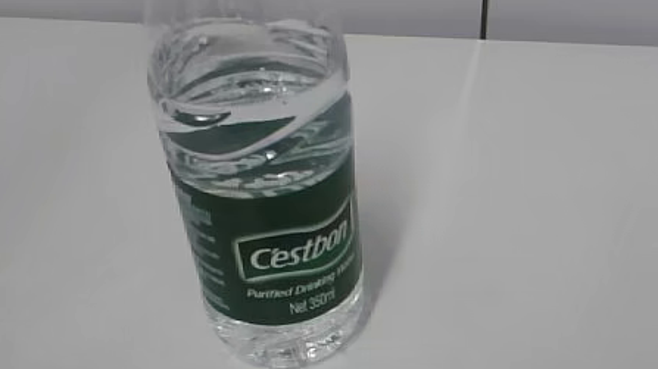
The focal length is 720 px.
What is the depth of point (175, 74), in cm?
20.3
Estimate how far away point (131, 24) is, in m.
0.53
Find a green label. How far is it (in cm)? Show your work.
Location: (287, 256)
Edges: (192, 254), (358, 235)
Apparent size = √((358 - 192)² + (254 - 235)²) = 167 px
Real size ≈ 5.6 cm
Distance = focal length × real size / apparent size = 720 × 5.6 / 167 = 24.1 cm
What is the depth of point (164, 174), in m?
0.38
